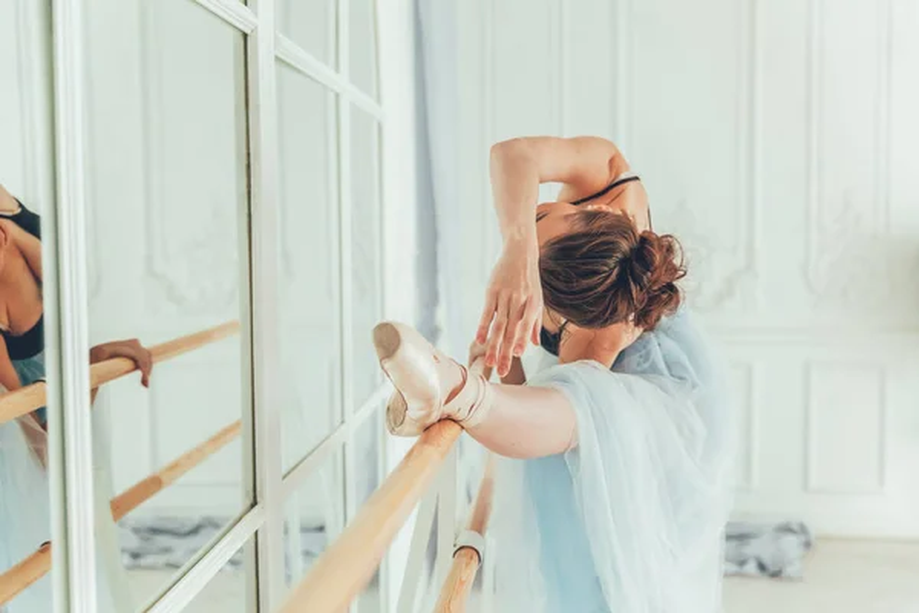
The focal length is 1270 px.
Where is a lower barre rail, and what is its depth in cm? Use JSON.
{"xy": [466, 550], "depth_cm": 206.0}
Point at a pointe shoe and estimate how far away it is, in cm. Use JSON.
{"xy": [423, 383], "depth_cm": 156.8}
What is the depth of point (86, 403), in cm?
144.6
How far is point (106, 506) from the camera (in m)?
1.492
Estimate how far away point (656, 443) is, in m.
2.125
